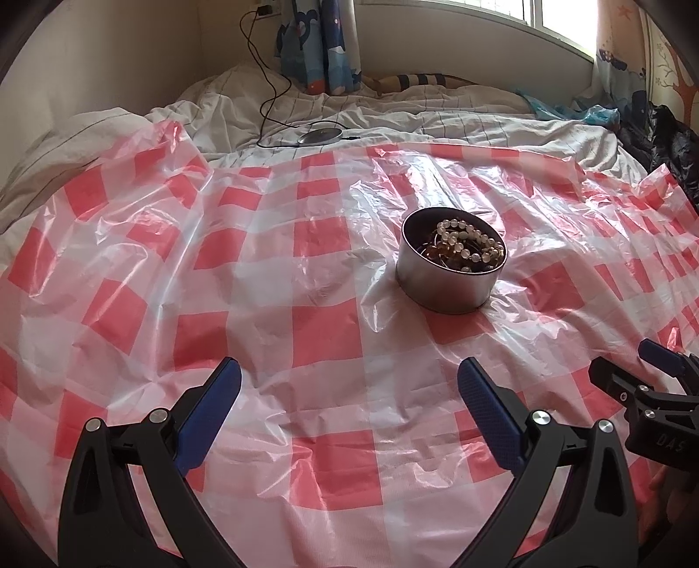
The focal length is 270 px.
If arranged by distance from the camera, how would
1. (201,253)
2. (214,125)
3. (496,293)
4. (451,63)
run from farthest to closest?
(451,63) > (214,125) > (201,253) > (496,293)

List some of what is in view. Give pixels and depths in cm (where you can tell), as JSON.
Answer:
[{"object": "round metal tin", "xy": [441, 288], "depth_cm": 20.6}, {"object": "red-and-white checked plastic sheet", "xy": [271, 271], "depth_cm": 24.5}, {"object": "black cable", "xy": [279, 146]}]

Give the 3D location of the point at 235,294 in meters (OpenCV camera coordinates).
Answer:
(-0.101, 0.009, 0.229)

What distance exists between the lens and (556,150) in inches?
18.51

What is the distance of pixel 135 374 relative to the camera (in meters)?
0.17

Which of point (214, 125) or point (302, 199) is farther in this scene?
point (214, 125)

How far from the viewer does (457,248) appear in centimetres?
22.3

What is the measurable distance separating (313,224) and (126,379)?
247 mm

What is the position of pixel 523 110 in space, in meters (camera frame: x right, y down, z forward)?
(0.631, -0.623, 0.655)

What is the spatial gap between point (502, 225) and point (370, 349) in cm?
23.2

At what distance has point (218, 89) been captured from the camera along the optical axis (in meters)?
0.53

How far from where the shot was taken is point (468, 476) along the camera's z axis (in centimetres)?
12.6

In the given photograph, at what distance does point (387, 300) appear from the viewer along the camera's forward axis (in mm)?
226

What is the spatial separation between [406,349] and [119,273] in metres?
0.26

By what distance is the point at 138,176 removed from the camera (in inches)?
9.66

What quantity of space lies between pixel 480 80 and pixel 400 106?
486mm

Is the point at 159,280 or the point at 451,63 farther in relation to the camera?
the point at 451,63

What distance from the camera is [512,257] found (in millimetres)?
251
